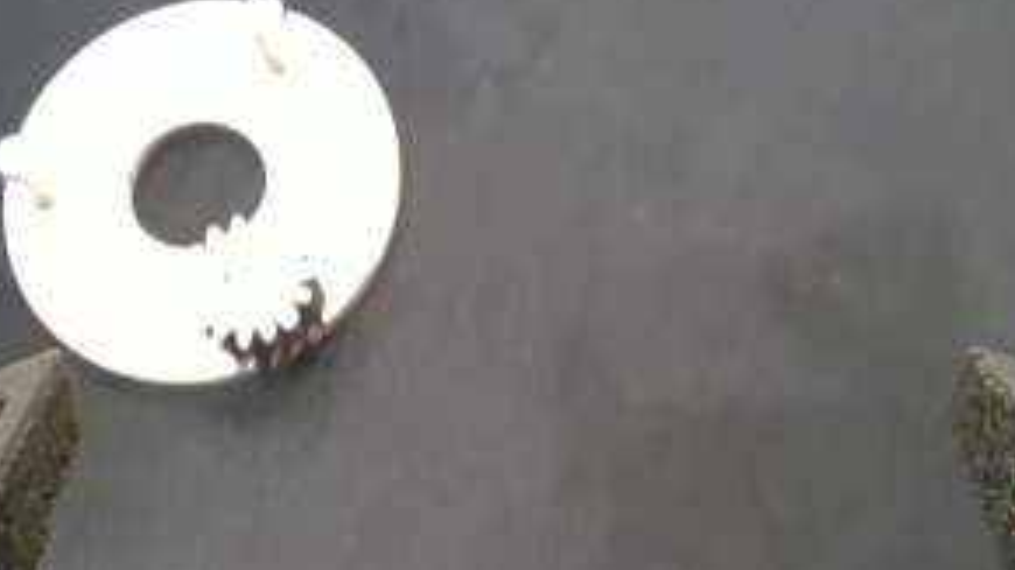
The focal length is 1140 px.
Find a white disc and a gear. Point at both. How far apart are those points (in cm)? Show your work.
White disc: at (218, 64), depth ≈ 39.2 cm
Gear: at (264, 326), depth ≈ 34.5 cm
Gap in the image plane ≈ 9.8 cm
Depth gap = 39.2 - 34.5 = 4.7 cm
Total distance = √(gap in the image plane² + depth gap²) = √(9.8² + 4.7²) = 10.9 cm
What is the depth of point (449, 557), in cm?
35.2
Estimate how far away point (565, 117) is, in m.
0.381
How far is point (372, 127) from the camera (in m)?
0.380
